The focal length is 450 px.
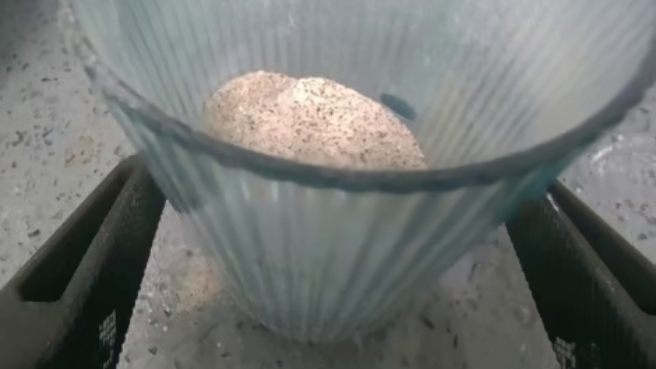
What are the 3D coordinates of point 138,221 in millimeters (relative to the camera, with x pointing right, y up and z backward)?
(-43, -8, -99)

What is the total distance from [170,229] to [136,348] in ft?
0.132

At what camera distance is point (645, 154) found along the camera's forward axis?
186 millimetres

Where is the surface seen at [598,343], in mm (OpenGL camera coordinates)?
(48, -28, -84)

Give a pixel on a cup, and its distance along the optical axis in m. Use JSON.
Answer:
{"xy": [337, 197], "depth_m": 0.046}

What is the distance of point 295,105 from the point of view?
0.142 meters

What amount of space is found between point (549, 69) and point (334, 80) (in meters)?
0.072

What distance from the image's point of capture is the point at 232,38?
0.126m

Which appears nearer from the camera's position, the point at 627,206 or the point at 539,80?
the point at 539,80

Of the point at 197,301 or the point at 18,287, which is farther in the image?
the point at 197,301

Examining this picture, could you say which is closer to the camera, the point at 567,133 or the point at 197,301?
the point at 567,133

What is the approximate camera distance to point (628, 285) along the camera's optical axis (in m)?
0.085

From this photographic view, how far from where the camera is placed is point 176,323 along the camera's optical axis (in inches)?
5.44

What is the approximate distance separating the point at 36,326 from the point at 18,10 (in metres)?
0.202

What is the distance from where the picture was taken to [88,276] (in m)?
0.077

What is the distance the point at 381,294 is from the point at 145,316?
3.49 inches

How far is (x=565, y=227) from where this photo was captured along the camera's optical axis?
97mm

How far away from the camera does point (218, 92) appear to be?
13.0 centimetres
